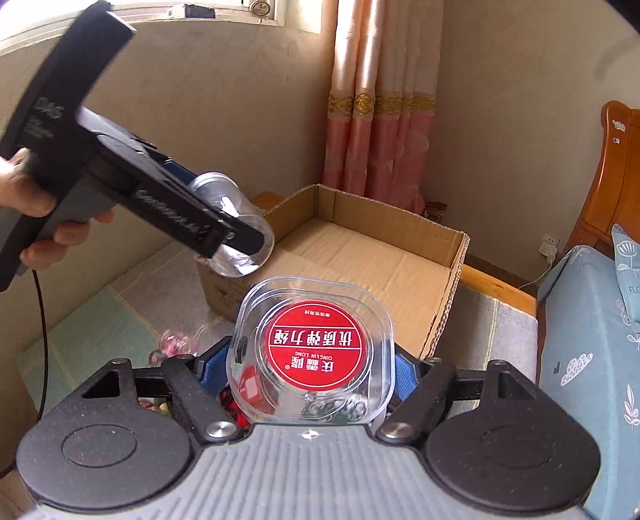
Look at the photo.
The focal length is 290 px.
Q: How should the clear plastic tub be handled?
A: Grip it gently by its sides and keep it level, since thin plastic can flex if squeezed hard.
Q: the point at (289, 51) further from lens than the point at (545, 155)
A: No.
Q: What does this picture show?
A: A gripper's-eye view of a bedroom corner shows a clear tub with a red label in front, an open cardboard box behind it, and a second hand-held gripper at the left holding a clear container.
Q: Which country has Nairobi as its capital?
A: Kenya
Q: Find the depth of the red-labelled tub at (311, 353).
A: Approximately 4.4 inches.
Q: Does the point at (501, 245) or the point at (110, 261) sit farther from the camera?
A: The point at (501, 245).
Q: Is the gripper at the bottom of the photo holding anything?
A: Yes, it appears to be holding a clear plastic tub with a round red label between its jaws.
